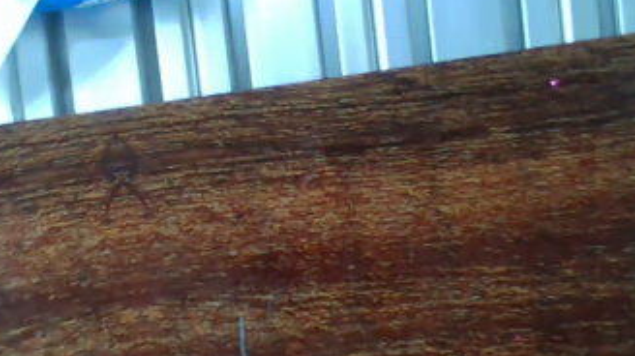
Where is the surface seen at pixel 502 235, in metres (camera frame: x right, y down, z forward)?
(0.080, 0.025, 0.382)

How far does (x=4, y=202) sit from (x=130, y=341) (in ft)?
0.273

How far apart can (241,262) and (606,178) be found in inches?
6.38

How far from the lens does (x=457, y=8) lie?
0.382 meters

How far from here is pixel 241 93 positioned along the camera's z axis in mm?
382

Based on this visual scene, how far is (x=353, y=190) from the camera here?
382mm

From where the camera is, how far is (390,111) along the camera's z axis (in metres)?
0.381

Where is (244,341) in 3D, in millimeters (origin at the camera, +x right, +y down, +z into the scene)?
(-32, 72, 384)

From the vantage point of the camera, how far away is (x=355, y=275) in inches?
15.09

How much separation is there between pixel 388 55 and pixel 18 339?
0.677ft

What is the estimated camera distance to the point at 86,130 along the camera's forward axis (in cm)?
38.3

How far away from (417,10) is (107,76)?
0.138m

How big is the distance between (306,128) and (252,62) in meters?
0.037

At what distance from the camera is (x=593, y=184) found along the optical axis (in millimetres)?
381

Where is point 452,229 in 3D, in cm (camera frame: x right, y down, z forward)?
(5.9, 2.2, 38.2)

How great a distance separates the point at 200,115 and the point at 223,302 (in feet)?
0.273

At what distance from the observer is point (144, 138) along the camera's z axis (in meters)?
0.382

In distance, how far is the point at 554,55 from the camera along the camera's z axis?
0.380 meters
